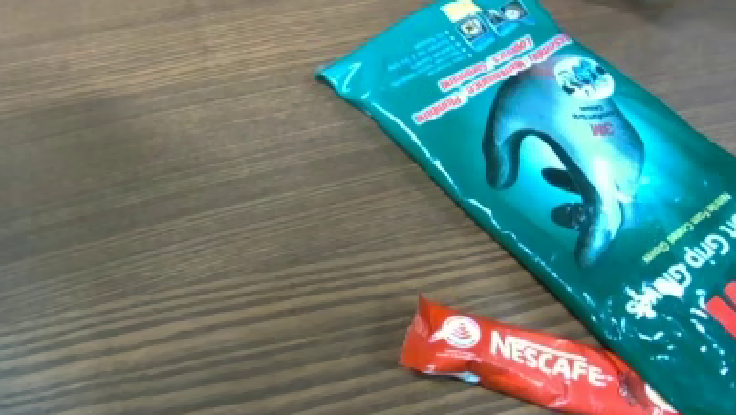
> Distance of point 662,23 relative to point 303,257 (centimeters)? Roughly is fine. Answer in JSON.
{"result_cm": 27}
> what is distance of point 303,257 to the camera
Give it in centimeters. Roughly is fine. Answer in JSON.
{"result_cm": 27}
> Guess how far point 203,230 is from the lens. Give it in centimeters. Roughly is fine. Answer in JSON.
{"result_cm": 27}
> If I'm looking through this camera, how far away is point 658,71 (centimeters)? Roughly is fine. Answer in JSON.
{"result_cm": 37}
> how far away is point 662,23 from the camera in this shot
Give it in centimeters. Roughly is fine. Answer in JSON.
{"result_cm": 40}
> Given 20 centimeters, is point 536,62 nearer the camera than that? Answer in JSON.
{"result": false}
